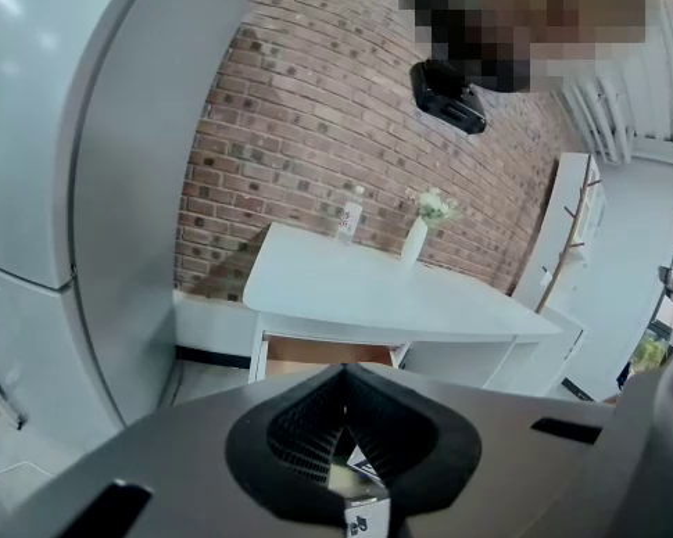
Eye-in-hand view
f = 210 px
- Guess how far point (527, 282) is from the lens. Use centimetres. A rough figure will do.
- 120 cm
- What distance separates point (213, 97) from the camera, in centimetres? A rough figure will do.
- 54 cm
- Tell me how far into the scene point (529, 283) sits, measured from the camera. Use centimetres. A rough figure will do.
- 119 cm
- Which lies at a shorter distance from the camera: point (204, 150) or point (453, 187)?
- Point (204, 150)
